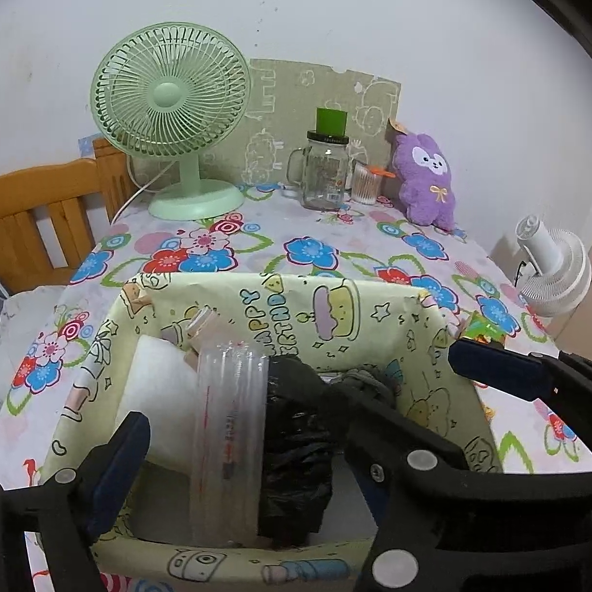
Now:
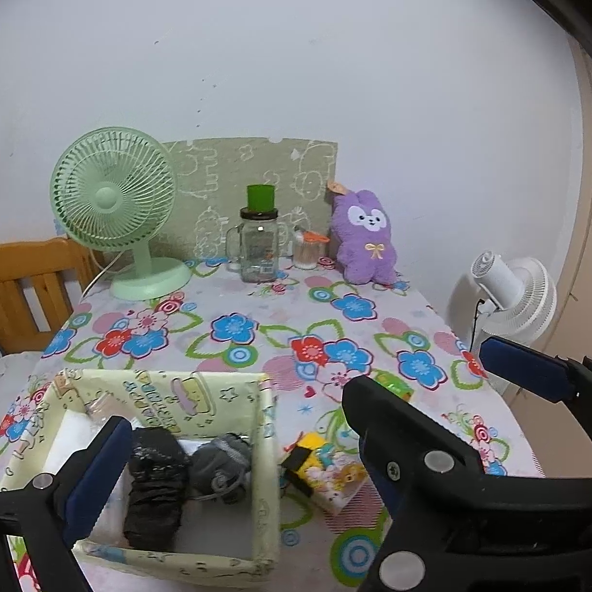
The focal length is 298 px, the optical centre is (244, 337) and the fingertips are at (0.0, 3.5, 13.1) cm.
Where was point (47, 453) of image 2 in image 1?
[117, 404]
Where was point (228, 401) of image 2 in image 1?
[378, 321]
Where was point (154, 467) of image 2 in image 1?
[295, 412]
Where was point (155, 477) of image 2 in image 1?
[301, 426]
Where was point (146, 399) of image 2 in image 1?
[268, 316]
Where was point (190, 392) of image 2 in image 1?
[336, 307]
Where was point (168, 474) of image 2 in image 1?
[313, 422]
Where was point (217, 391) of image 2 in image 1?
[370, 306]
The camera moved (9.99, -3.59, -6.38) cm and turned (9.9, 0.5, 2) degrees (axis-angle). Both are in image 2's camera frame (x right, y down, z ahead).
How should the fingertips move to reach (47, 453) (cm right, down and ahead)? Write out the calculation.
Same point in image 1: (117, 404)
Lens distortion: too large to triangulate
Depth ~ 19.7 cm
Right of the camera ~ -16.6 cm
Down from the camera ~ 9.8 cm
From the fingertips = (right, down, depth) - fingertips = (-16.6, 9.8, 19.7) - (0.0, 3.5, 13.1) = (-16.6, 6.3, 6.6) cm
Is that point where the fingertips would close? no
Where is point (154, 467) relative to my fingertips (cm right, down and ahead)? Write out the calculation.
Same point in image 1: (295, 412)
Lens distortion: too large to triangulate
Depth ~ 21.1 cm
Right of the camera ~ -7.1 cm
Down from the camera ~ 10.2 cm
From the fingertips = (right, down, depth) - fingertips = (-7.1, 10.2, 21.1) - (0.0, 3.5, 13.1) = (-7.1, 6.7, 8.0) cm
Is that point where the fingertips would close? no
